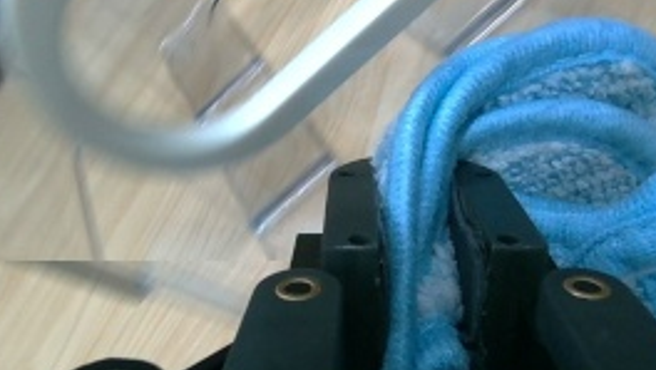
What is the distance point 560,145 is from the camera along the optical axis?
0.097 m

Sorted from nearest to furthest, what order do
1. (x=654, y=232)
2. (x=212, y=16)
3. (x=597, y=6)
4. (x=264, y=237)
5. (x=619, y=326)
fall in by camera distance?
(x=619, y=326), (x=654, y=232), (x=597, y=6), (x=264, y=237), (x=212, y=16)

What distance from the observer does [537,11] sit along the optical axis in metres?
0.191

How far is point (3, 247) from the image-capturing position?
1.052 ft

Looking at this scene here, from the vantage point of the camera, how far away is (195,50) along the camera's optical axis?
0.307m

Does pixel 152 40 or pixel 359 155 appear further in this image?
pixel 152 40

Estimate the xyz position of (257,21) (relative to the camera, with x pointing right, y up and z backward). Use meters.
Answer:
(-0.036, 0.084, -0.287)

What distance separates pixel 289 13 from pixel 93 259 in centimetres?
15.3

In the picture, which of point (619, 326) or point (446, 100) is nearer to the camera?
point (619, 326)

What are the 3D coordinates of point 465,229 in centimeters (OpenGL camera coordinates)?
(2.1, -0.7, -8.1)

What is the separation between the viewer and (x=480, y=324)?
74mm

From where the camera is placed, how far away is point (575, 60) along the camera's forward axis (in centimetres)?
9.5

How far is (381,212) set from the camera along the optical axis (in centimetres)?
8.6

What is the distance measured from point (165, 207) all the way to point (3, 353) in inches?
4.42

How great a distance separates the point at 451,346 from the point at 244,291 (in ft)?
0.449

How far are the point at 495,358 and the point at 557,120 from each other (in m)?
0.045

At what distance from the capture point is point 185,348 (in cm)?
20.8

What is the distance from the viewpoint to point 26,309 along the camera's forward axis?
0.279m

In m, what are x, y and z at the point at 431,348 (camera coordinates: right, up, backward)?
(0.016, -0.025, -0.079)

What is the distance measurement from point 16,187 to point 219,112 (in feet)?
0.540

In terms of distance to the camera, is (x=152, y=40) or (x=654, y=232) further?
(x=152, y=40)

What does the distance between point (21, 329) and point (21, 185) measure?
4.19 inches

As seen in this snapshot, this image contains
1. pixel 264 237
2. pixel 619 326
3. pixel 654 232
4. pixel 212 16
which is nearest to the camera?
pixel 619 326
